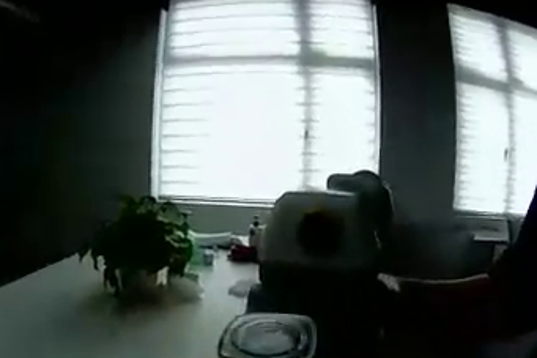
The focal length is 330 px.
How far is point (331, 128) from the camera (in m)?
2.40
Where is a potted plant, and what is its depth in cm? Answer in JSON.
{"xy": [147, 242], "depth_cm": 103.5}
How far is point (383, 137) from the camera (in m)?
2.31
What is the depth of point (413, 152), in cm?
229.0
